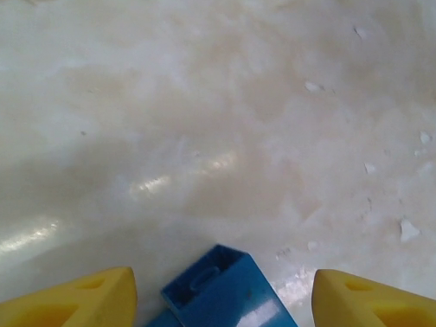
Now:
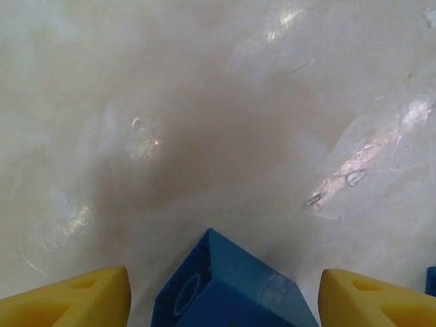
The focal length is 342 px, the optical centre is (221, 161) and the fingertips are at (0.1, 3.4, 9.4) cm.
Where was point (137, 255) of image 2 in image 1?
[157, 250]
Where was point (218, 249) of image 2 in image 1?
[230, 253]
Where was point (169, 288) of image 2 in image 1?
[182, 277]
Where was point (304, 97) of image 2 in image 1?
[296, 181]
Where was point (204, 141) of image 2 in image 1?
[232, 184]
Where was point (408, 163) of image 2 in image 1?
[343, 248]
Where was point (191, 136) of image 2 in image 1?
[226, 177]
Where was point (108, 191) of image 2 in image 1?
[158, 192]
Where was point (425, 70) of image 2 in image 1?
[360, 194]
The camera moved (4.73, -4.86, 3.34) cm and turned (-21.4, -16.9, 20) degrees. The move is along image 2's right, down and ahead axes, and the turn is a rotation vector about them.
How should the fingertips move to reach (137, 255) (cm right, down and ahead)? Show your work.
In image 1: (157, 250)
Lens distortion: small
With the camera's turn undone = (157, 250) rotated by (21.4, 16.9, -20) degrees = (269, 120)
Parallax in y = 120 - 255 = -135 px
Pixels from centre = 120 - 161 = -41 px
Depth = (focal length * move down - pixels from centre * move ahead) / parallax = (342 * (-4.86) - (-41) * 3.34) / (-135) = (-1662.12 - (-136.94)) / (-135) = -1525.18 / (-135) = 11.3 cm
Right of the camera = (x - centre x) * depth / focal length = (137 - 221) * 11.3 / 342 = -2.8 cm
Down from the camera = (y - centre y) * depth / focal length = (255 - 161) * 11.3 / 342 = 3.1 cm
From the fingertips = (right, down, depth) - fingertips = (-2.8, 3.1, 11.3) - (0.1, 3.4, 9.4) = (-2.9, -0.3, 1.9) cm
Between the fingers? no
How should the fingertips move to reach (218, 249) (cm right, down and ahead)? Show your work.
In image 1: (230, 253)
Lens distortion: small
With the camera's turn undone = (230, 253) rotated by (21.4, 16.9, -20) degrees = (342, 99)
Parallax in y = 99 - 249 = -150 px
Pixels from centre = 99 - 161 = -62 px
Depth = (focal length * move down - pixels from centre * move ahead) / parallax = (342 * (-4.86) - (-62) * 3.34) / (-150) = (-1662.12 - (-207.08)) / (-150) = -1455.04 / (-150) = 9.7 cm
Right of the camera = (x - centre x) * depth / focal length = (218 - 221) * 9.7 / 342 = -0.1 cm
Down from the camera = (y - centre y) * depth / focal length = (249 - 161) * 9.7 / 342 = 2.5 cm
From the fingertips = (right, down, depth) - fingertips = (-0.1, 2.5, 9.7) - (0.1, 3.4, 9.4) = (-0.2, -0.9, 0.3) cm
Between the fingers? maybe
